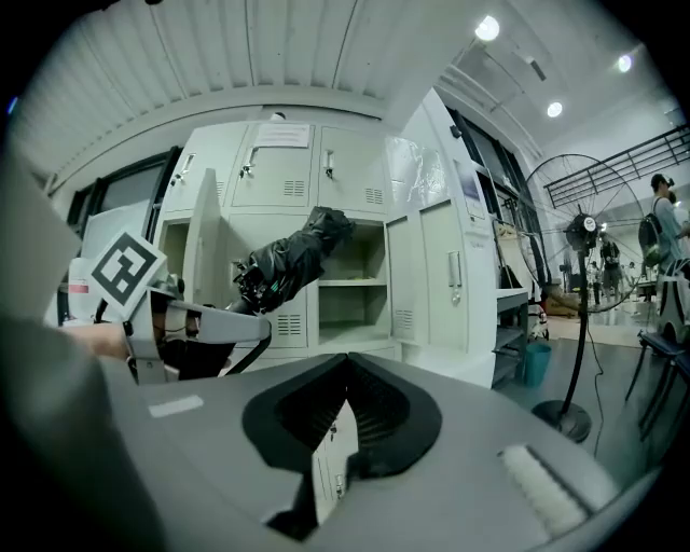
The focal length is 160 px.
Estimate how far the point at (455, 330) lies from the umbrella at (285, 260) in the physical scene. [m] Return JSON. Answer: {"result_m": 0.426}
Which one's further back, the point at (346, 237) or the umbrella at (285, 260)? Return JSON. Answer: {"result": "point at (346, 237)"}
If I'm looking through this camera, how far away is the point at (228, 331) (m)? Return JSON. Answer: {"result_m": 0.123}
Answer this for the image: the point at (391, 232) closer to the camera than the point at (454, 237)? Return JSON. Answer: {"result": false}
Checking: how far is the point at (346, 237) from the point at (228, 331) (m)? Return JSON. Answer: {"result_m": 0.211}
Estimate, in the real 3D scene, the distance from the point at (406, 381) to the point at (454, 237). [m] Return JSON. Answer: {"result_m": 0.429}
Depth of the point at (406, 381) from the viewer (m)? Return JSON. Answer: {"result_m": 0.067}
